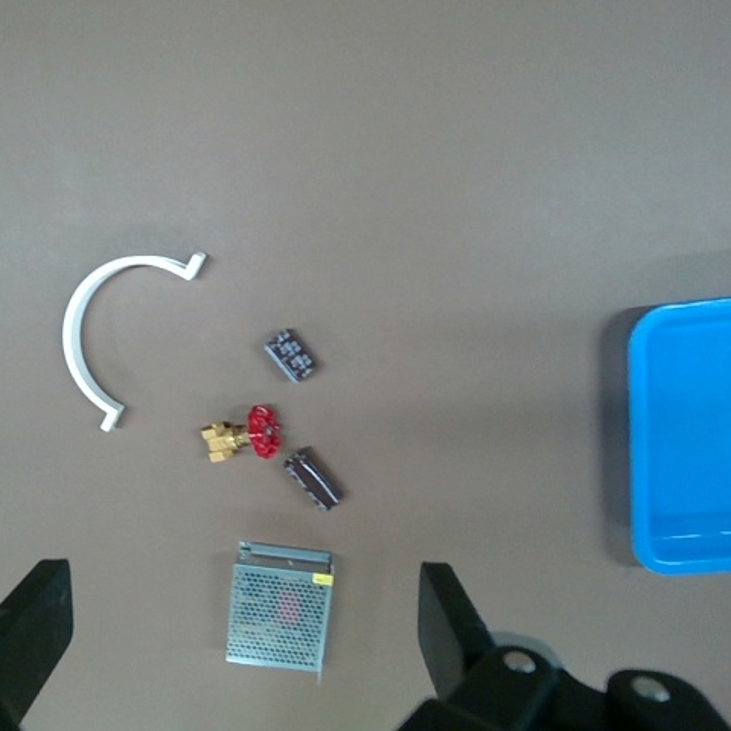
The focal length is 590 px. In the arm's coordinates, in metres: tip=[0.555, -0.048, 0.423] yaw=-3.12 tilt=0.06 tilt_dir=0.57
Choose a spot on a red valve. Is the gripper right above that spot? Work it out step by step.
Red valve: at (262, 419)
Spot straight below the gripper: (295, 384)
Offset right in the picture ≈ -0.031 m
Offset up in the picture ≈ -0.030 m
Picture right, in the arm's axes = (cos(yaw), sin(yaw)) = (cos(-3.12), sin(-3.12)) = (-1.000, -0.022)
Picture up, in the arm's axes = (-sin(yaw), cos(yaw)) = (0.022, -1.000)
Move = offset right × picture right + offset up × picture up = -0.031 × (-1.000, -0.022) + (-0.030) × (0.022, -1.000) = (0.030, 0.031) m
Target = tip + move = (0.555, -0.048) + (0.030, 0.031) = (0.585, -0.017) m
Length of the move = √(0.030² + 0.031²) = 0.043 m
Lined up (within 0.02 m)? 0.043 ≥ 0.02, so no
